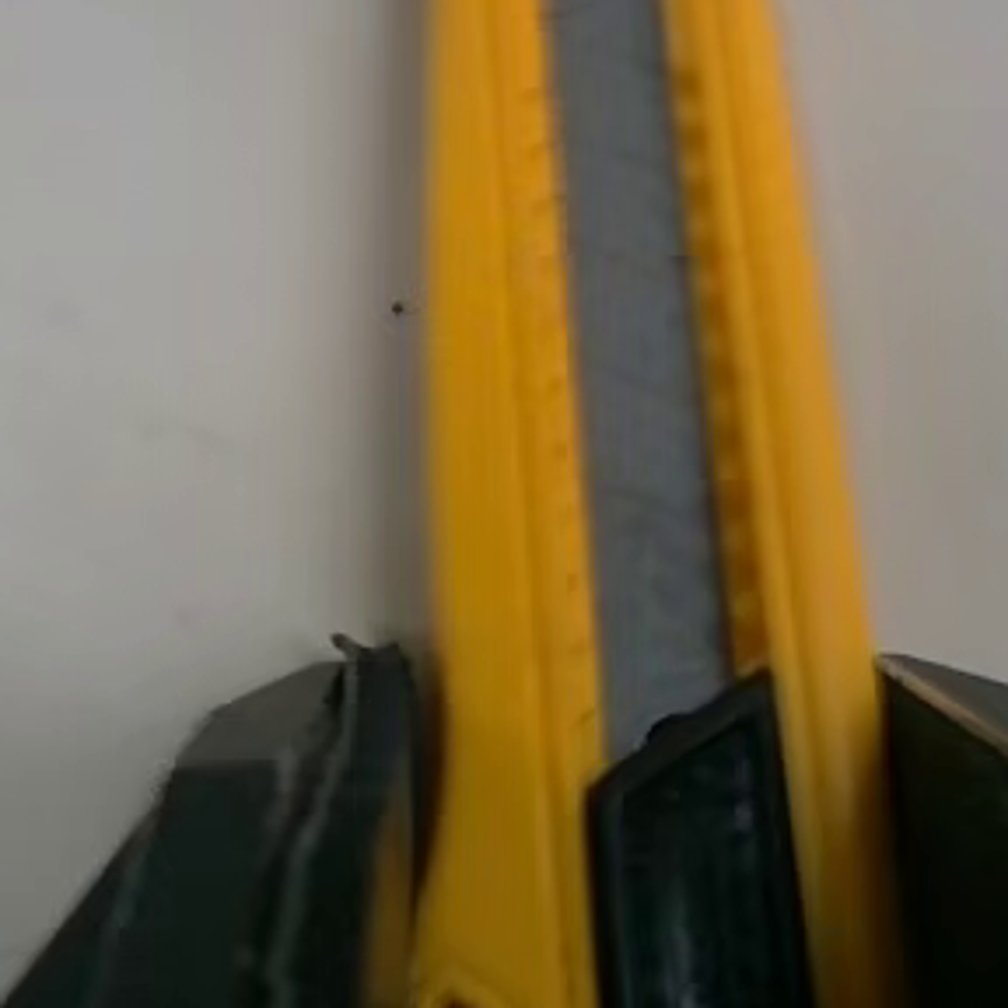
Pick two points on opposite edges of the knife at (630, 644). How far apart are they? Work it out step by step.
Actual size ≈ 3.1 cm
Endpoints: (435, 644), (869, 644)
Apparent size = 869 − 435 = 434 px
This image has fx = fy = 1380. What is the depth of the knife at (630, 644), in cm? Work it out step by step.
Distance from the camera = focal length × actual size / apparent size = 1380 × 3.1 / 434 = 9.9 cm
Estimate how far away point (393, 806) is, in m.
0.08
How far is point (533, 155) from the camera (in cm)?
11.2
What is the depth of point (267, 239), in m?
0.11
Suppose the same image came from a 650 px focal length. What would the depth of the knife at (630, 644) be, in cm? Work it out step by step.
Distance from the camera = focal length × actual size / apparent size = 650 × 3.1 / 434 = 4.6 cm
